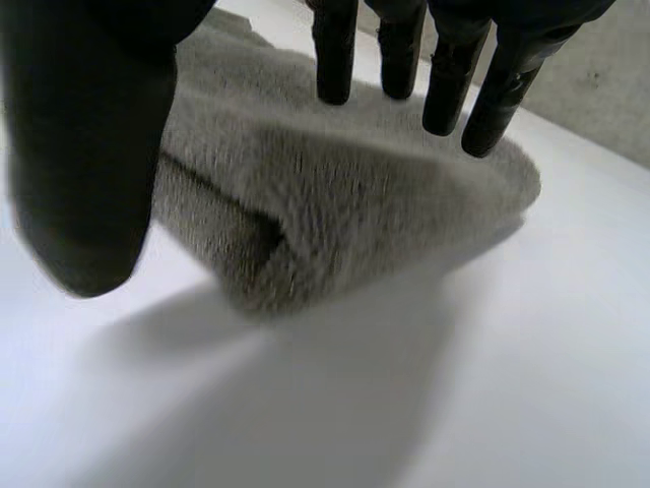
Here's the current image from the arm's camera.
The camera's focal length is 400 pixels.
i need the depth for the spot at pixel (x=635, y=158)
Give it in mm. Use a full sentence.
The distance from the camera to the spot at pixel (x=635, y=158) is 549 mm.

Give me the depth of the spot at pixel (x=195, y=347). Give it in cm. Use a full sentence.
The spot at pixel (x=195, y=347) lies at roughly 19.8 cm from the camera.

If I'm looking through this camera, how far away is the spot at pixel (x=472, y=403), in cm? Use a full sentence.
From where the picture was taken, the spot at pixel (x=472, y=403) is about 21.1 cm away.

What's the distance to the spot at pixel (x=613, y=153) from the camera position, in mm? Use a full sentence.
From the viewpoint of this photo, the spot at pixel (x=613, y=153) is 557 mm away.

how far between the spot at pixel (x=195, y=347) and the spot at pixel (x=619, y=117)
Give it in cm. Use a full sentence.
The distance of the spot at pixel (x=195, y=347) from the spot at pixel (x=619, y=117) is about 63.0 cm.

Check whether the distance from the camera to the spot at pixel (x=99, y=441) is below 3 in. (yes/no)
No.

